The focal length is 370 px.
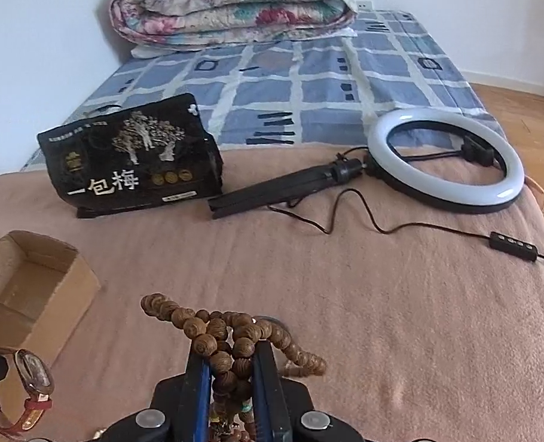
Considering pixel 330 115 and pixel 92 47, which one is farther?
pixel 92 47

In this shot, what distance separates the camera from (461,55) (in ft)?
4.451

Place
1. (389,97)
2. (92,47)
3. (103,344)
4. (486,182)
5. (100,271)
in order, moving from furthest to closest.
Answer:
(92,47)
(389,97)
(486,182)
(100,271)
(103,344)

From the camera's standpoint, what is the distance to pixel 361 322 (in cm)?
34.5

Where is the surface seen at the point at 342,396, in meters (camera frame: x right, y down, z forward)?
(0.066, 0.152, 0.293)

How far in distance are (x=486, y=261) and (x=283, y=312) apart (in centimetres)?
24.8

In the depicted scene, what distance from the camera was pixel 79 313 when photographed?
367 millimetres

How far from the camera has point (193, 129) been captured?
1.422 ft

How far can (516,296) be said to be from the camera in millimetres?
338

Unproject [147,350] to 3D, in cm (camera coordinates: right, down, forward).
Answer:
(-12.5, 13.1, 34.1)

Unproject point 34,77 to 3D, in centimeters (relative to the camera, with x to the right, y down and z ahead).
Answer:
(-56.5, -37.1, 71.6)

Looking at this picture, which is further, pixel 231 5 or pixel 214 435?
pixel 231 5

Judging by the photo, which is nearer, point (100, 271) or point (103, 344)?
point (103, 344)

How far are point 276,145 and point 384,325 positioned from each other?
350mm

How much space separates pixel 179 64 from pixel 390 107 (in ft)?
1.991

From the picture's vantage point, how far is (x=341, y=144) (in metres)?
0.579

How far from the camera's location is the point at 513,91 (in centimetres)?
139.9

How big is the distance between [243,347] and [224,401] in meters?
0.019

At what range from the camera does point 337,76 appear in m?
0.785

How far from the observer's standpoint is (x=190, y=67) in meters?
0.918

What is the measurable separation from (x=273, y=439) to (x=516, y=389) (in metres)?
0.331

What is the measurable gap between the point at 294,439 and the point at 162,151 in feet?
1.406

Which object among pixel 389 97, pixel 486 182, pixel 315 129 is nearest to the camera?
pixel 486 182
